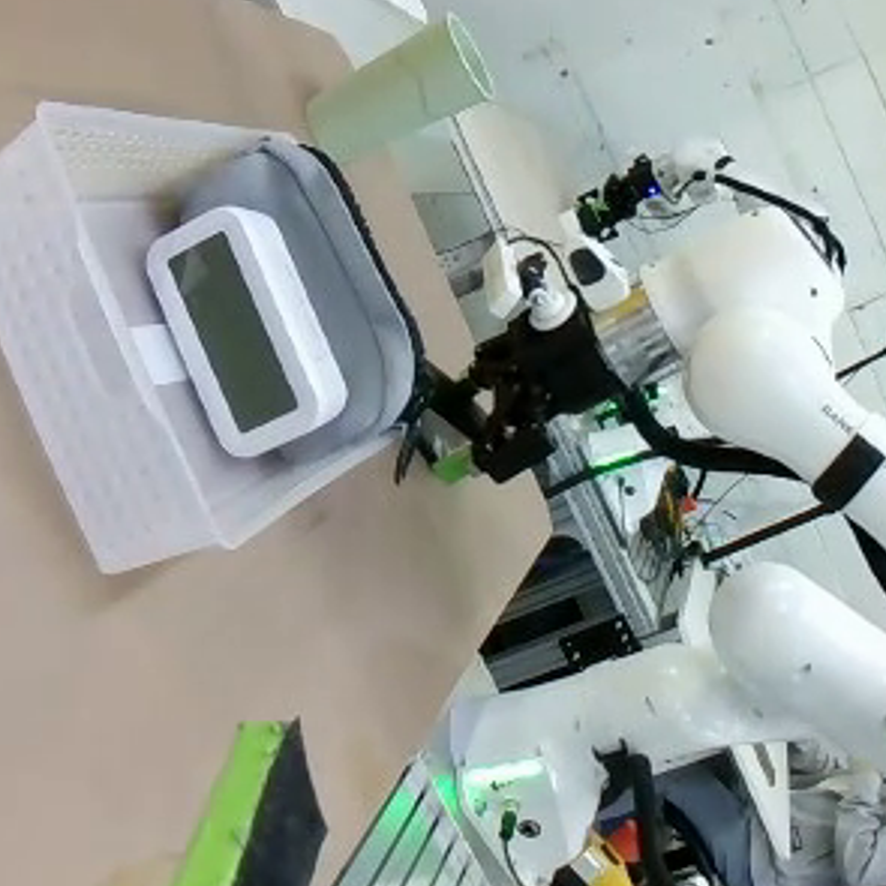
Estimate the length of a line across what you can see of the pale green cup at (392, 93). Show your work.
Actual size ≈ 7.7 cm
Opposite edges: (376, 59), (412, 135)
Size in the image = √((412 - 376)² + (135 - 59)²) = 84 px
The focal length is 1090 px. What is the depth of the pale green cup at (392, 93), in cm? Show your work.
Depth = focal length · actual size / size in the image = 1090 · 7.7 / 84 = 99.9 cm
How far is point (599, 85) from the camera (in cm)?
346.9
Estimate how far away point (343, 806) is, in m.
0.582
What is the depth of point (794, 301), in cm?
76.0
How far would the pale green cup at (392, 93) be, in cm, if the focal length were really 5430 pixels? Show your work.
Depth = focal length · actual size / size in the image = 5430 · 7.7 / 84 = 497.8 cm
